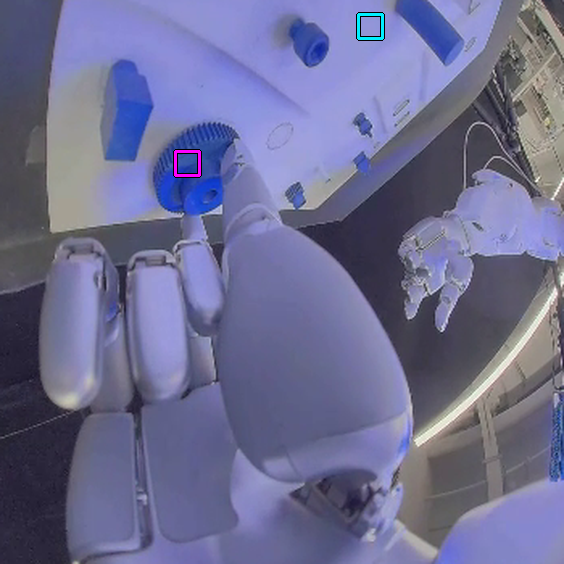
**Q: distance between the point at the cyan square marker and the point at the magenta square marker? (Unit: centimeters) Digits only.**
12.0

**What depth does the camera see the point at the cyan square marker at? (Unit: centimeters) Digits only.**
8.0

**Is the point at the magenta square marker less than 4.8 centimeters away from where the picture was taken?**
Nope.

